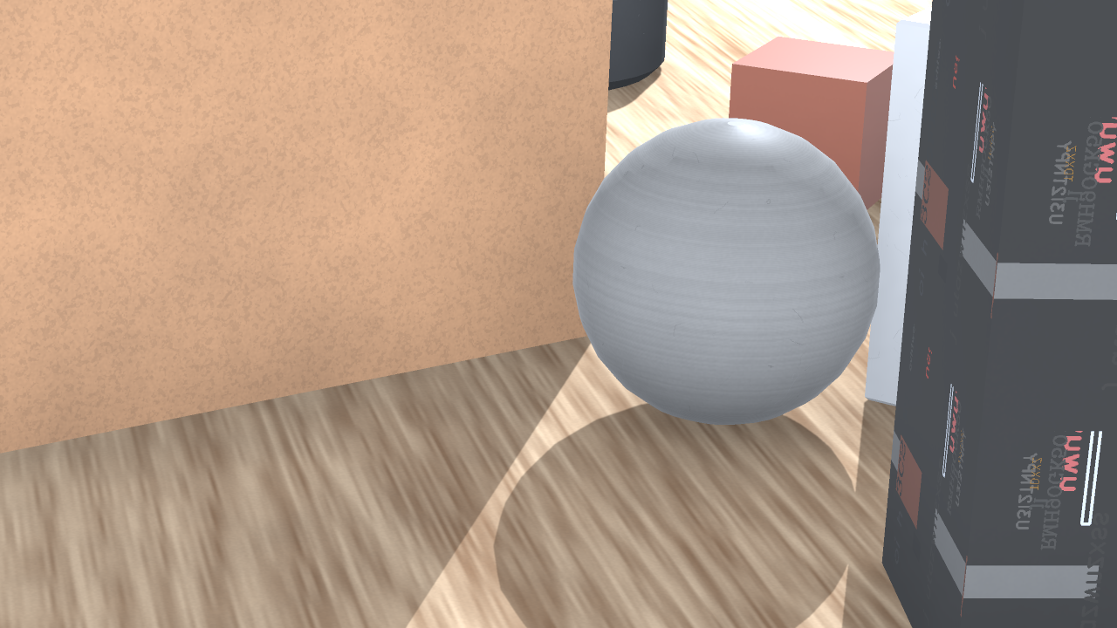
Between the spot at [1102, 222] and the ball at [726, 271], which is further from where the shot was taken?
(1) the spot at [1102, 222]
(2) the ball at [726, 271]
(2)
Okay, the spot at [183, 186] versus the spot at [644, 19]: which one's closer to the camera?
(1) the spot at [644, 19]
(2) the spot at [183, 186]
(2)
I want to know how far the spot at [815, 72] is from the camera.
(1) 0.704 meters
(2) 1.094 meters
(1)
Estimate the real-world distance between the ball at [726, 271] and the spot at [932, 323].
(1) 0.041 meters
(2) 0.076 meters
(2)
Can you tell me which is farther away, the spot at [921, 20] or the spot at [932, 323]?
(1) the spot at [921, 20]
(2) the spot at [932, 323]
(1)
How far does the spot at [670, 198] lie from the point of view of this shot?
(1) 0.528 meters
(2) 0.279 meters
(1)
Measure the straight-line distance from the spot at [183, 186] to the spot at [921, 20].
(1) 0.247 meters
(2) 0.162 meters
(2)
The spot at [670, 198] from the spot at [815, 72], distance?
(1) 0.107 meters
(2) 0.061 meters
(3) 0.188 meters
(3)
